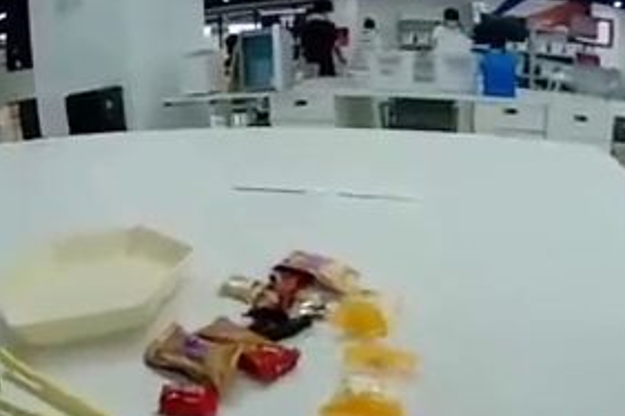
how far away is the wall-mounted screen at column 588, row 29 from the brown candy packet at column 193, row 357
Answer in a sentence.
The direct distance between the brown candy packet at column 193, row 357 and the wall-mounted screen at column 588, row 29 works out to 5.428 metres.
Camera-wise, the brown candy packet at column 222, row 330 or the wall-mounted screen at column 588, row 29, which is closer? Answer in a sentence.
Comparing the brown candy packet at column 222, row 330 with the wall-mounted screen at column 588, row 29, the nearer to the camera is the brown candy packet.
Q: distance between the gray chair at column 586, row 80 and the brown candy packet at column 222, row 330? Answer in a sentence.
The brown candy packet at column 222, row 330 lies at a distance from the gray chair at column 586, row 80 of about 4.108 metres.
